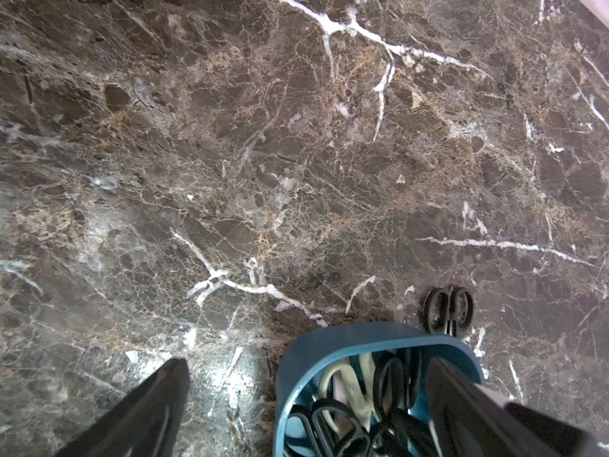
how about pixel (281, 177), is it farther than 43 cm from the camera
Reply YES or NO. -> NO.
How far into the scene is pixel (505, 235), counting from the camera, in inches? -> Somewhere near 11.2 in.
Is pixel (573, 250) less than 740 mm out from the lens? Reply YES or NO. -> YES.
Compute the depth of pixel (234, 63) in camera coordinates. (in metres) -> It's about 0.202 m away.
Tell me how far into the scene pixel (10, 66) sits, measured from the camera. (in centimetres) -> I'd estimate 16.5 cm.
